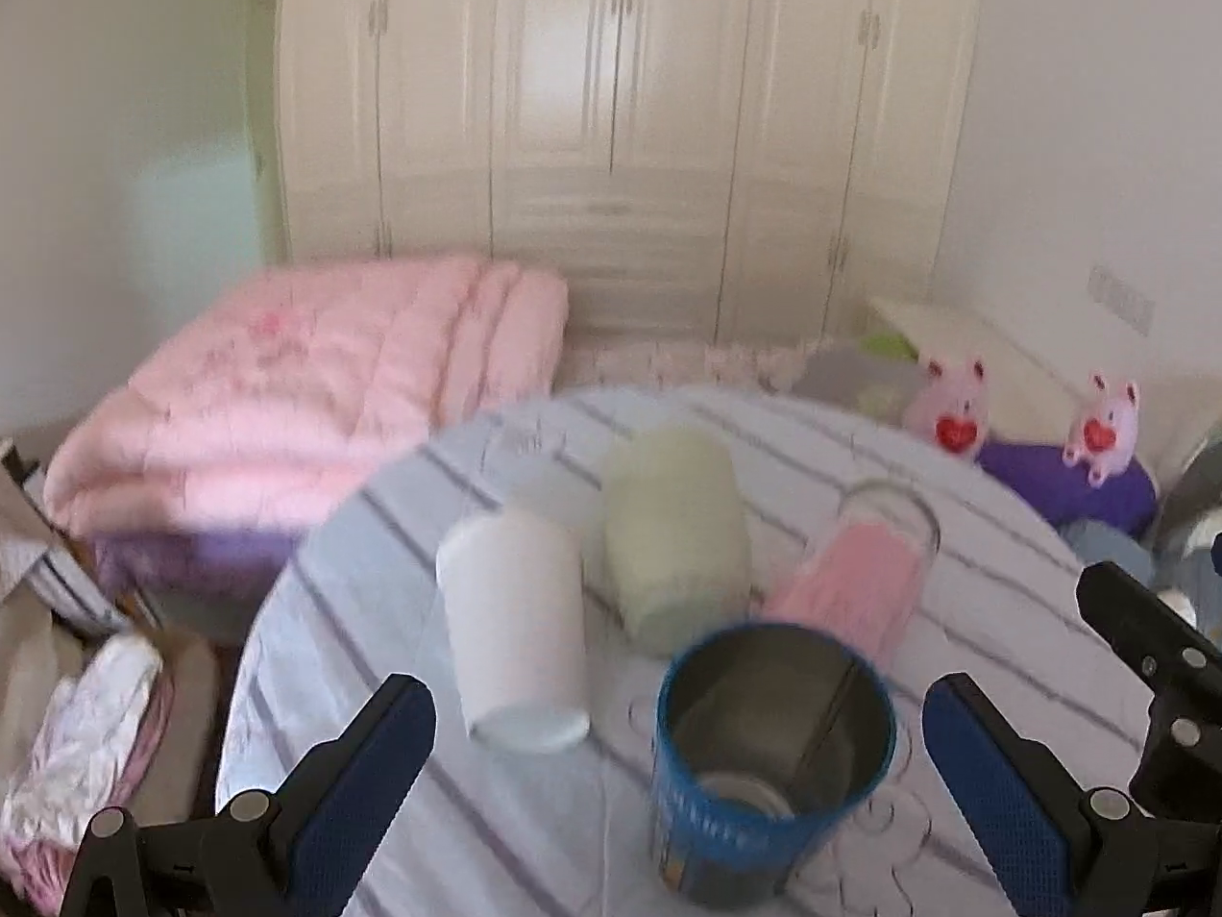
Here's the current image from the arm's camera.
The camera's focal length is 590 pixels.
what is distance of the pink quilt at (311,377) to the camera 83.6 centimetres.
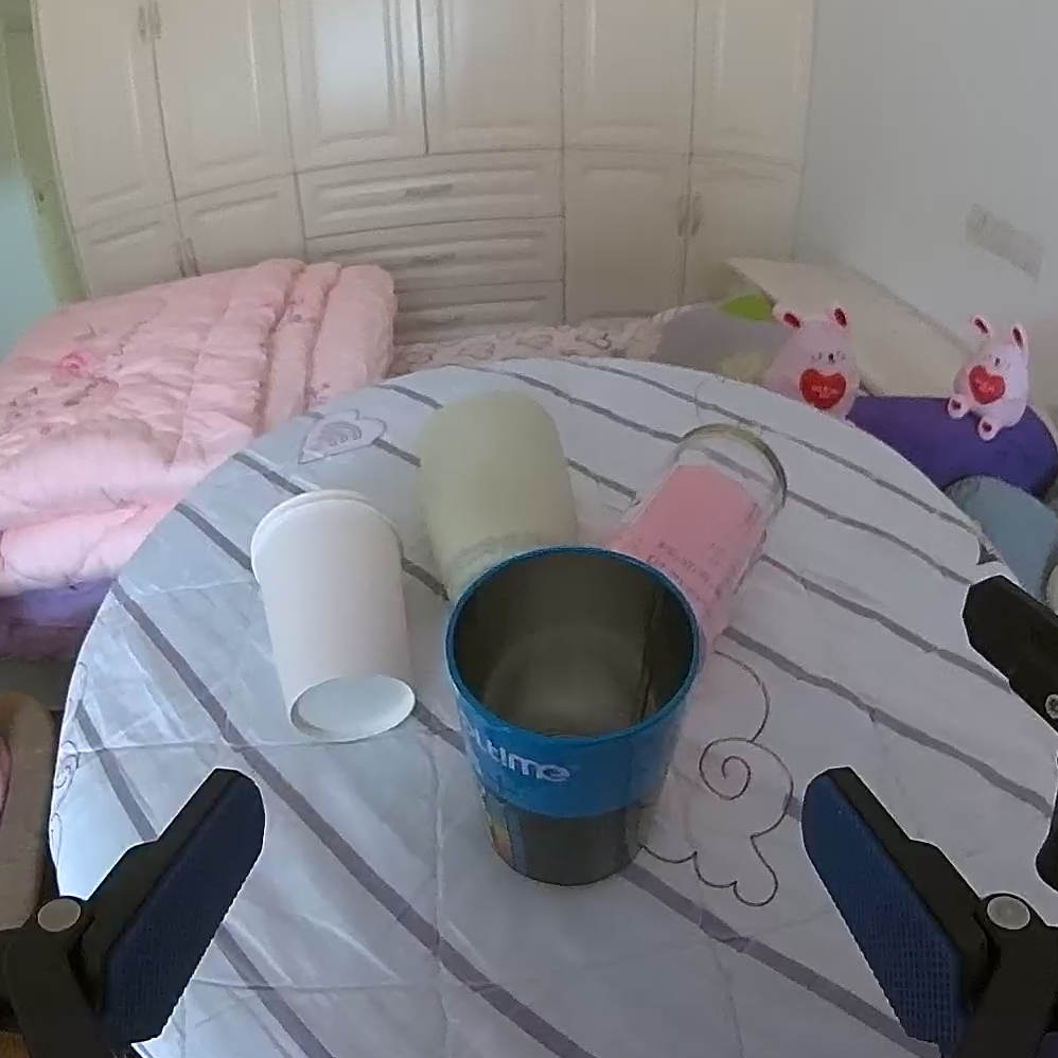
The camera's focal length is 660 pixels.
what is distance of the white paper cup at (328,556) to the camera 26.4 centimetres.
